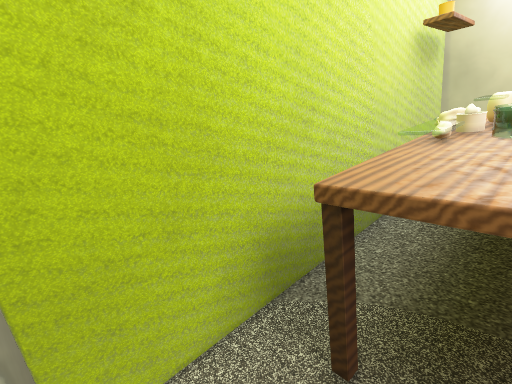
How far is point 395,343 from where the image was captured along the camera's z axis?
3.551ft

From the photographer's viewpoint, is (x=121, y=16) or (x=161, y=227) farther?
(x=161, y=227)

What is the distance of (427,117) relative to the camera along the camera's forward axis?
264.5 centimetres

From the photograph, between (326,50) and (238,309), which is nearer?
(238,309)

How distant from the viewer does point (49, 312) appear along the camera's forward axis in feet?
2.494

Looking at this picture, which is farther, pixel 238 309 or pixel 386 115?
pixel 386 115

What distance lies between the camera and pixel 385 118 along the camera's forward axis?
2.029m

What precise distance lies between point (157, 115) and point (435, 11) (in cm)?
280.5

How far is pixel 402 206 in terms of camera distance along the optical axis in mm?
629

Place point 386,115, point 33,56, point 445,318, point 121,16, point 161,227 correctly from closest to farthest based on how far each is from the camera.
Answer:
point 33,56 < point 121,16 < point 161,227 < point 445,318 < point 386,115

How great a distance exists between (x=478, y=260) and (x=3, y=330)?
215.8 cm

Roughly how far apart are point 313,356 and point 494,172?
34.52 inches

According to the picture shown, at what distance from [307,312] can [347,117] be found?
3.728 feet

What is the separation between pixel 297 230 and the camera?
1.478 m

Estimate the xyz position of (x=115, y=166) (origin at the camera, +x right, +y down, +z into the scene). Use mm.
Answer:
(-424, -77, 827)

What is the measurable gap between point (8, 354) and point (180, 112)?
942 mm

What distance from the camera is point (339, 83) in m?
1.569

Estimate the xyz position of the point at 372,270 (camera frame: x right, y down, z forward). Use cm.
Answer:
(65.9, 44.4, 155.0)

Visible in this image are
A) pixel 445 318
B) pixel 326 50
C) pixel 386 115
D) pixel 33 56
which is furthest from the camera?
pixel 386 115

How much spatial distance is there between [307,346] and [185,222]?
710mm

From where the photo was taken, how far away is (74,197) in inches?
30.14

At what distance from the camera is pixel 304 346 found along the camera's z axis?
44.21 inches

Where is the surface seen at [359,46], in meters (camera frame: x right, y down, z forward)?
(0.628, -0.882, 1.662)
